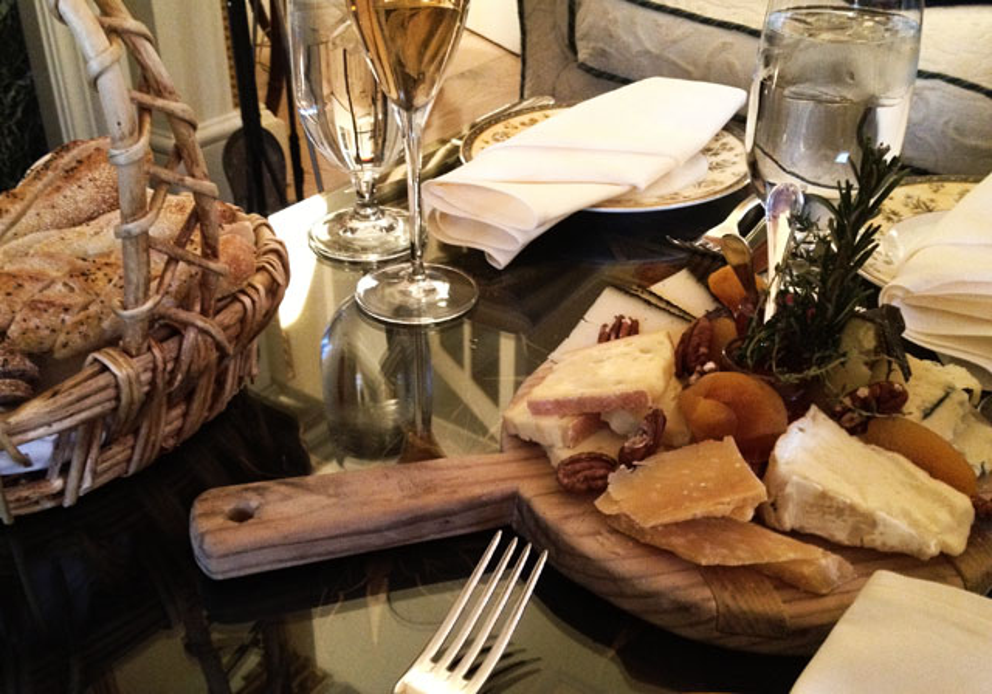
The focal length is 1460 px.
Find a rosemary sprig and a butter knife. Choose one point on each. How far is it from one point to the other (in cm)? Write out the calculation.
Rosemary sprig: pixel (823, 278), depth ≈ 65.3 cm
Butter knife: pixel (447, 151), depth ≈ 99.7 cm
Difference in the image plane ≈ 20.7 cm
Depth difference = 99.7 − 65.3 = 34.4 cm
Total distance = √(difference in the image plane² + depth difference²) = √(20.7² + 34.4²) = 40.1 cm
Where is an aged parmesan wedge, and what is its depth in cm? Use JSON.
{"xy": [744, 549], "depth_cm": 59.4}
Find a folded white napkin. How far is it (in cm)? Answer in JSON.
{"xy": [578, 161], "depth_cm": 88.0}
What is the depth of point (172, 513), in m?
0.643
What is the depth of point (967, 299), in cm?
73.3
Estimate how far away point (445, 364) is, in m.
0.749
